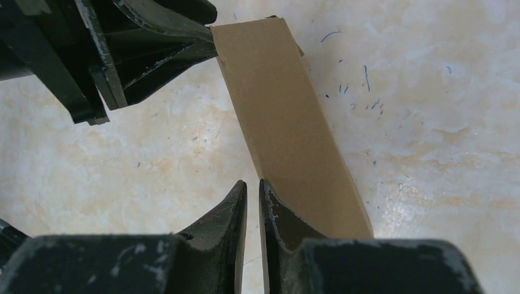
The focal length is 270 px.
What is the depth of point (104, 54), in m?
0.107
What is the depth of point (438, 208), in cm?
22.8
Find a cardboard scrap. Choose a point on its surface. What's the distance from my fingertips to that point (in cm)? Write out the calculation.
Where the fingertips would meet: pixel (253, 185), depth ≈ 14.9 cm
Cardboard scrap: pixel (297, 157), depth ≈ 15.6 cm
Forward = object depth - fingertip depth = 15.6 - 14.9 = 0.7 cm
Right of the fingertips ≈ 2.6 cm
Down from the fingertips ≈ -1.5 cm
Distance = sqrt(forward^2 + right^2 + down^2) = sqrt(0.7^2 + 2.6^2 + (-1.5)^2) = 3.1 cm
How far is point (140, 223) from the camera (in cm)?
32.1
